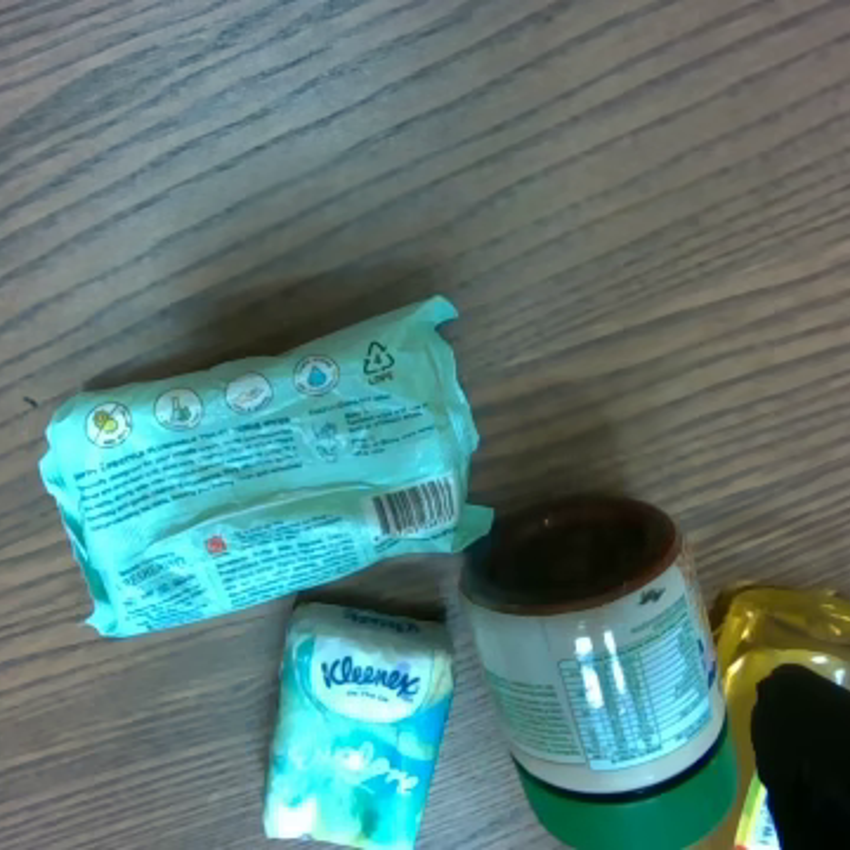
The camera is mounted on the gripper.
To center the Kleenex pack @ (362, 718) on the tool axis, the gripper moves 1 centimeter left and 11 centimeters down.
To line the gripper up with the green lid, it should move 7 centimeters right and 11 centimeters down.
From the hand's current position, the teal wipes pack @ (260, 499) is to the left.
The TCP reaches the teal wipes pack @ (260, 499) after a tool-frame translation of 4 centimeters left, 4 centimeters down and 12 centimeters forward.
